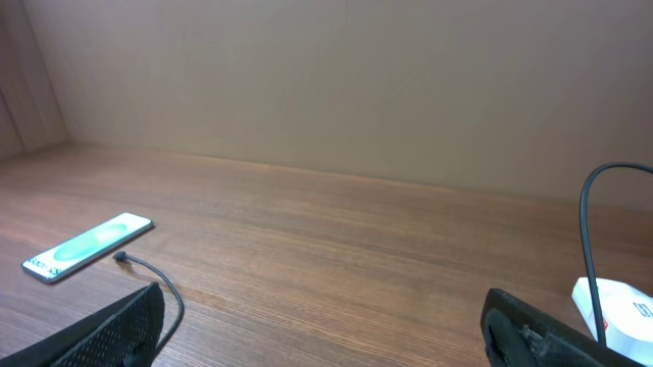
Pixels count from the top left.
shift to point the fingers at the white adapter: Right: 246mm; down: 130mm.
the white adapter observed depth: 266mm.
